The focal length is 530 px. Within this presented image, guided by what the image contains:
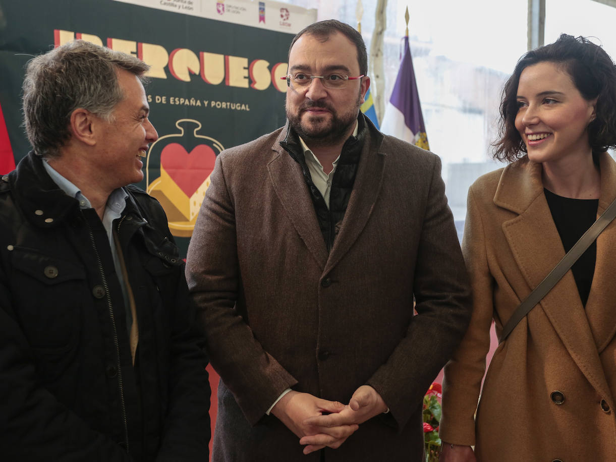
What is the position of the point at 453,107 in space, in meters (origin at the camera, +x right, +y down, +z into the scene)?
(1.31, -1.11, 4.76)

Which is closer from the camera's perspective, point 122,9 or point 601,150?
point 601,150

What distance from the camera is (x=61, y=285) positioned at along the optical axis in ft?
3.80

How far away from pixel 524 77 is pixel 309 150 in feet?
2.27

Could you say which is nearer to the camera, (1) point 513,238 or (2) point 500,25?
(1) point 513,238

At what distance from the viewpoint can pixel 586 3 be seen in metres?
5.68

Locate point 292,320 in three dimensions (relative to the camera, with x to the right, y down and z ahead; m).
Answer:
(-0.04, 0.26, 1.52)

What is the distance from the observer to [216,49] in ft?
10.1

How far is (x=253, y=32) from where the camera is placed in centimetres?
318

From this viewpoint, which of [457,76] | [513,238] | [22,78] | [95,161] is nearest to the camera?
[95,161]

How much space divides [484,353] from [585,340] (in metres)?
0.29

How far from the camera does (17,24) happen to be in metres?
2.50

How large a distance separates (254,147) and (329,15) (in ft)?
8.60

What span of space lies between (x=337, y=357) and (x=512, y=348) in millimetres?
518

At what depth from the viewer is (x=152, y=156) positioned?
9.59 feet

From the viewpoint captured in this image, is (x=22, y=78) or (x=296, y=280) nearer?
(x=296, y=280)

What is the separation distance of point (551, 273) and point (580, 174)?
1.12 ft

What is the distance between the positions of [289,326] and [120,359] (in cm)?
48

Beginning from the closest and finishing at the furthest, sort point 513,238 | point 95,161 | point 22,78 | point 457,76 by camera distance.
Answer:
1. point 95,161
2. point 513,238
3. point 22,78
4. point 457,76

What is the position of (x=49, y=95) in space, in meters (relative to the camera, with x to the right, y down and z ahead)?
(-0.61, -0.32, 1.24)

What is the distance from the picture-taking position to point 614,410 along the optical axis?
1455mm

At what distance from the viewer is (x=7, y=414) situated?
1.08 m

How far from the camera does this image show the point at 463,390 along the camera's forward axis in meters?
1.62
